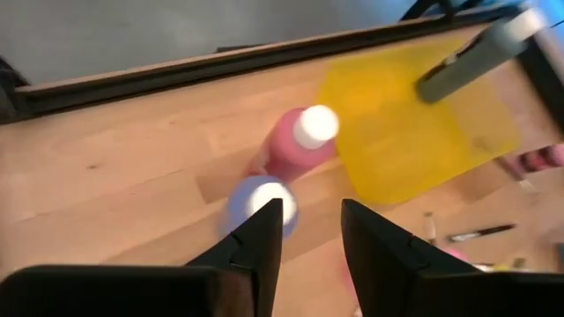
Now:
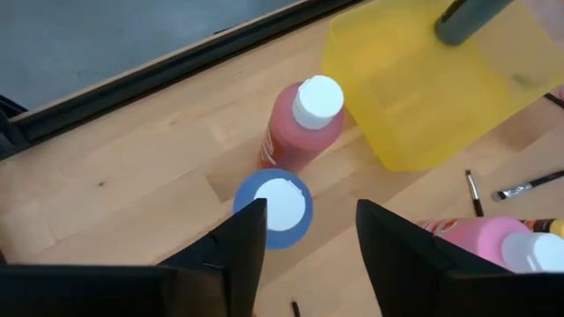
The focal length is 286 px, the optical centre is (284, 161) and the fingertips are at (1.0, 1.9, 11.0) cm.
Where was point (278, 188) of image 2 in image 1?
[274, 191]
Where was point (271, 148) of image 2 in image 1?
[266, 159]
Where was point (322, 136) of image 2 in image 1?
[314, 156]
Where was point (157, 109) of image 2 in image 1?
[158, 108]
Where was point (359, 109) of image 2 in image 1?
[344, 142]
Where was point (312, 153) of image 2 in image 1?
[303, 169]
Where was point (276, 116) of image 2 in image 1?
[276, 132]
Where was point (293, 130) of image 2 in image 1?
[289, 147]
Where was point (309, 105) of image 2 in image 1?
[309, 127]
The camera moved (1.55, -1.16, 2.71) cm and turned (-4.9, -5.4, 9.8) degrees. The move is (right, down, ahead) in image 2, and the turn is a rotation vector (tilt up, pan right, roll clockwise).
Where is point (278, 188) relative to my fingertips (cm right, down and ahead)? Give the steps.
Match in image 1: (274, 191)
Lens distortion: small
Corrected for the turn = (274, 191) rotated by (4.9, 5.4, -9.8) degrees = (304, 166)
Shift in x = 304 - 278 = 26 px
Pixels from centre = 304 - 284 = 20 px
Depth = (focal length * move right - pixels from centre * move ahead) / shift = (286 * 1.55 - 20 * 2.71) / 26 = (443.3 - 54.2) / 26 = 389.1 / 26 = 15.0 cm
Right of the camera = (x - centre x) * depth / focal length = (278 - 284) * 15.0 / 286 = -0.3 cm
Down from the camera = (y - centre y) * depth / focal length = (188 - 161) * 15.0 / 286 = 1.4 cm
From the fingertips = (right, down, depth) - fingertips = (-0.3, 1.4, 15.0) - (1.0, 1.9, 11.0) = (-1.3, -0.5, 4.0) cm
Would the fingertips close on that exact spot? no
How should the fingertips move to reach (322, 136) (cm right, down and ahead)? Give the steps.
Match in image 1: (314, 156)
Lens distortion: small
Corrected for the turn = (314, 156) rotated by (4.9, 5.4, -9.8) degrees = (338, 124)
Shift in x = 338 - 322 = 16 px
Pixels from centre = 338 - 284 = 54 px
Depth = (focal length * move right - pixels from centre * move ahead) / shift = (286 * 1.55 - 54 * 2.71) / 16 = (443.3 - 146.34) / 16 = 296.96 / 16 = 18.6 cm
Right of the camera = (x - centre x) * depth / focal length = (322 - 284) * 18.6 / 286 = 2.5 cm
Down from the camera = (y - centre y) * depth / focal length = (136 - 161) * 18.6 / 286 = -1.6 cm
From the fingertips = (right, down, depth) - fingertips = (2.5, -1.6, 18.6) - (1.0, 1.9, 11.0) = (1.5, -3.5, 7.6) cm
Would the fingertips close on that exact spot? no
